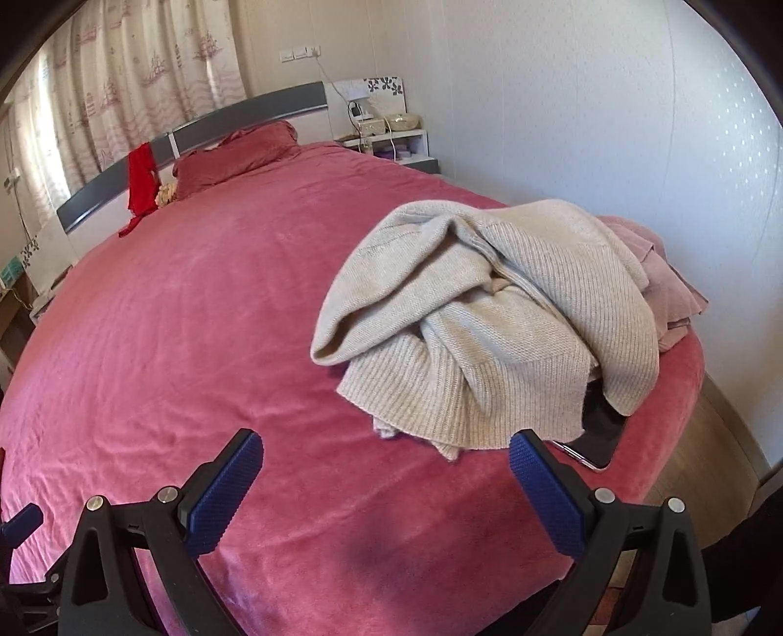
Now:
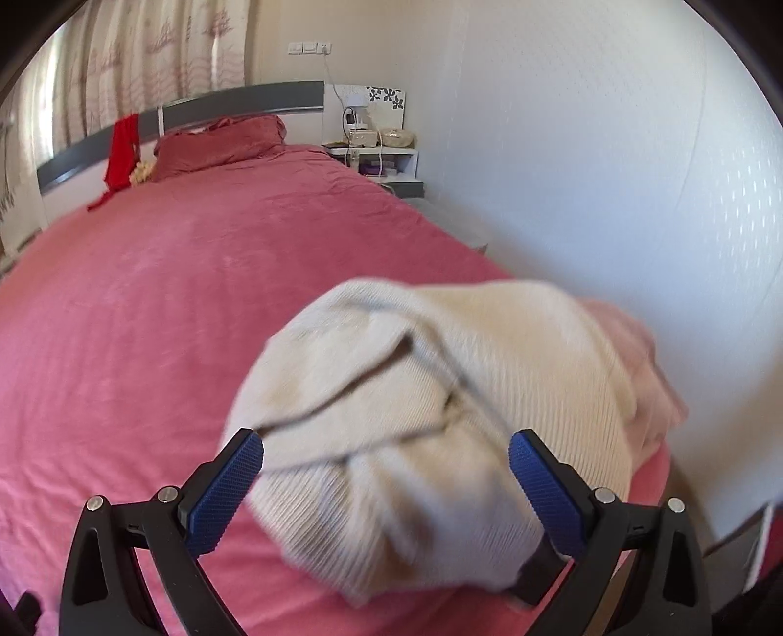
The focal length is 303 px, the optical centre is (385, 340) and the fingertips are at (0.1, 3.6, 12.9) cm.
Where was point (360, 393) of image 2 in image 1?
[424, 273]
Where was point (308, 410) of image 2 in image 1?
[385, 293]
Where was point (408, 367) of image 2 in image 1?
[457, 248]
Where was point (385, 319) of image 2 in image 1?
[433, 221]
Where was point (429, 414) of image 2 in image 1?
[480, 275]
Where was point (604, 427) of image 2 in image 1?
[624, 288]
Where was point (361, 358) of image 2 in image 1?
[421, 246]
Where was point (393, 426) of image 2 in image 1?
[454, 288]
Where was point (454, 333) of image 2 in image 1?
[485, 221]
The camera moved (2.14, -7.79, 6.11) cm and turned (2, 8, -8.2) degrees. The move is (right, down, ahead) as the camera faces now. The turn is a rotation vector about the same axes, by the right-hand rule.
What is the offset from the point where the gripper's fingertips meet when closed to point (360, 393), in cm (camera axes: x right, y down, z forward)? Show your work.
In image 1: (424, 273)
Lens distortion: small
Without the rotation = (424, 273) rotated by (-2, -8, 8.2) degrees = (390, 288)
Disparity in y = 288 - 393 = -105 px
Pixels from centre = 288 - 340 = -52 px
Depth = (focal length · move down - pixels from centre · move ahead) / disparity = (303 · (-7.79) - (-52) · 6.11) / (-105) = (-2360.37 - (-317.72)) / (-105) = -2042.65 / (-105) = 19.5 cm
Right of the camera = (x - centre x) · depth / focal length = (360 - 385) · 19.5 / 303 = -1.6 cm
Down from the camera = (y - centre y) · depth / focal length = (393 - 340) · 19.5 / 303 = 3.4 cm
From the fingertips = (right, down, depth) - fingertips = (-1.6, 3.4, 19.5) - (0.1, 3.6, 12.9) = (-1.7, -0.2, 6.6) cm
Would closing now pinch that exact spot? no
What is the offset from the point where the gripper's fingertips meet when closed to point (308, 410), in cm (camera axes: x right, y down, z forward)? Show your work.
In image 1: (385, 293)
Lens distortion: small
Without the rotation = (385, 293) rotated by (-2, -8, 8.2) degrees = (349, 301)
Disparity in y = 301 - 410 = -109 px
Pixels from centre = 301 - 340 = -39 px
Depth = (focal length · move down - pixels from centre · move ahead) / disparity = (303 · (-7.79) - (-39) · 6.11) / (-109) = (-2360.37 - (-238.29)) / (-109) = -2122.08 / (-109) = 19.5 cm
Right of the camera ≈ -5.1 cm
Down from the camera ≈ 4.7 cm
From the fingertips = (right, down, depth) - fingertips = (-5.1, 4.7, 19.5) - (0.1, 3.6, 12.9) = (-5.2, 1.1, 6.6) cm
Would closing now pinch that exact spot? no
